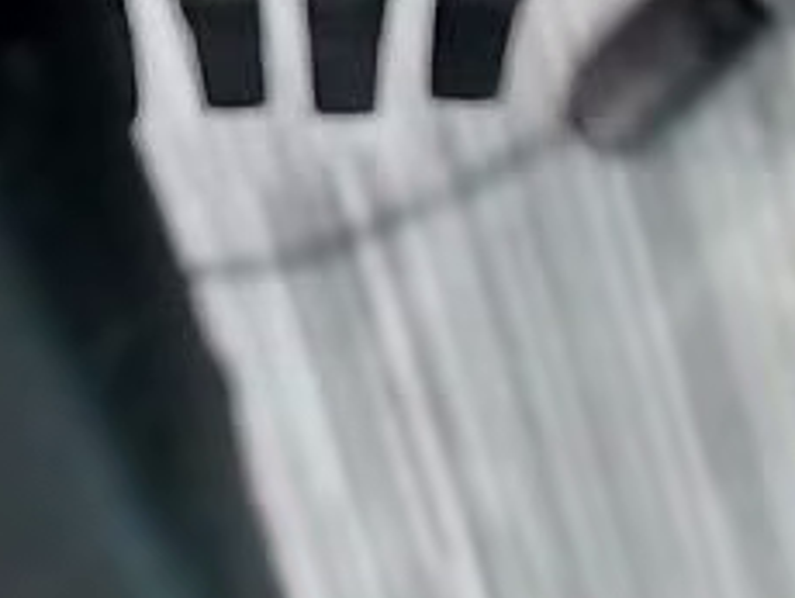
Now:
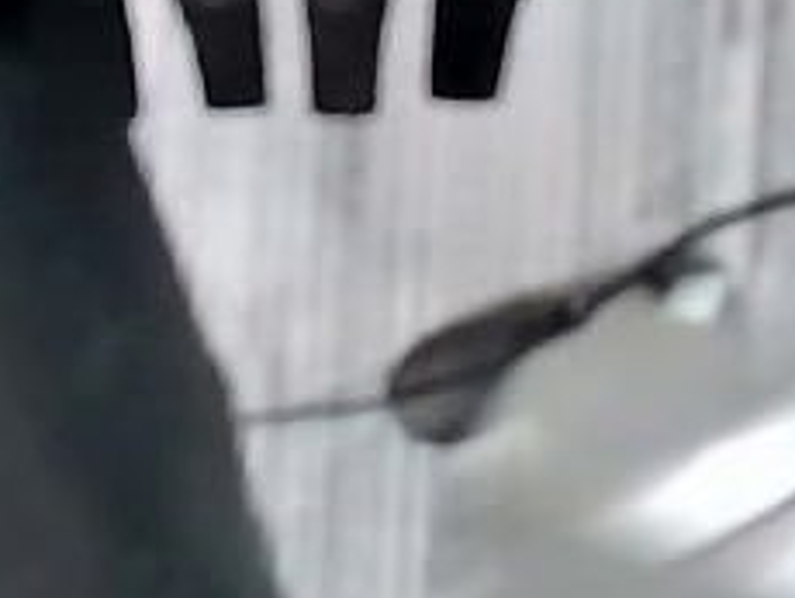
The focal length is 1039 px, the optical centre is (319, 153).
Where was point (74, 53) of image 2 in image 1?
on the gripper
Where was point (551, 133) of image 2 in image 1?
out of view
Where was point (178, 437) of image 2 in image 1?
on the gripper
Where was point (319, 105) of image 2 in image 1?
on the gripper
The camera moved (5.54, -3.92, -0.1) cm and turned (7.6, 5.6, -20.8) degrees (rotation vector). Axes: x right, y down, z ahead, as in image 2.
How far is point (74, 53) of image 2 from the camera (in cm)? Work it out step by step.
In image 1: it moves with the camera, so can't triangulate
Estimated depth ≈ 6.6 cm
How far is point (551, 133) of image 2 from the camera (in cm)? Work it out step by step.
In image 1: out of view, so can't triangulate
Estimated depth ≈ 60.4 cm
